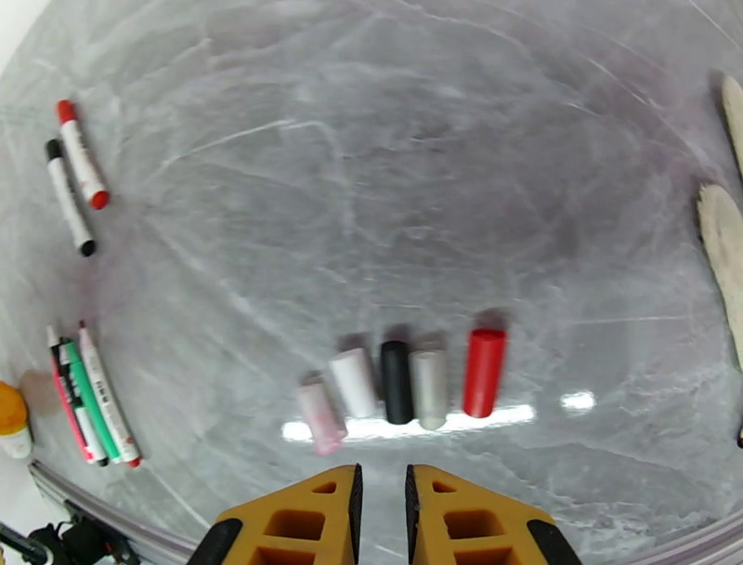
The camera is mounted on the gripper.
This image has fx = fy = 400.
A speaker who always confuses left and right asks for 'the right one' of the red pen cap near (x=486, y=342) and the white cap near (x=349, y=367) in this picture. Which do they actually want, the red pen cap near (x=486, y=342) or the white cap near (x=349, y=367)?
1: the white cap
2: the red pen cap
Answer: 1
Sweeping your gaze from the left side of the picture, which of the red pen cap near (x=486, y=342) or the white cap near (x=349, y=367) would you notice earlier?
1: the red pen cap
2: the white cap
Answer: 2
